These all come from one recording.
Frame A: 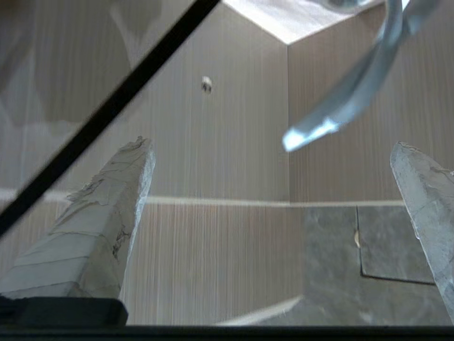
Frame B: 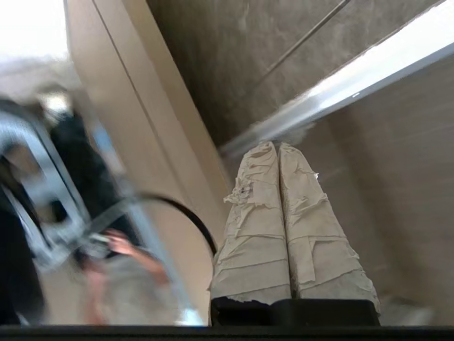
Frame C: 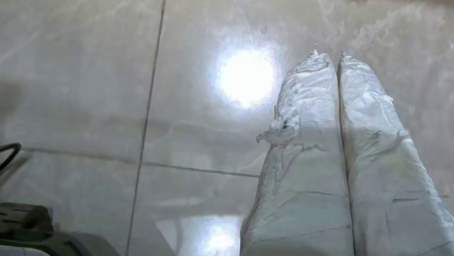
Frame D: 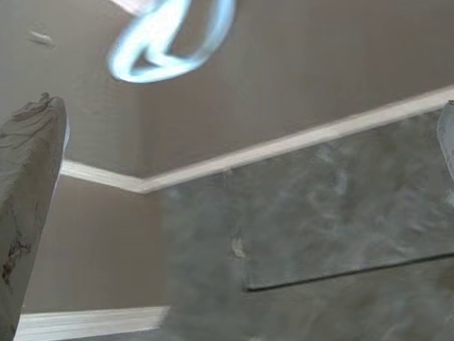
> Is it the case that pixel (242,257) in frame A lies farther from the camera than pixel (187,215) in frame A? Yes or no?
yes
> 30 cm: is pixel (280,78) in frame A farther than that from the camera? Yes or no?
no
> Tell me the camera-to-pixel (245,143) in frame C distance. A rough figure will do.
78 cm or so.
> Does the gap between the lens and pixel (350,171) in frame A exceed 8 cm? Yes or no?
yes
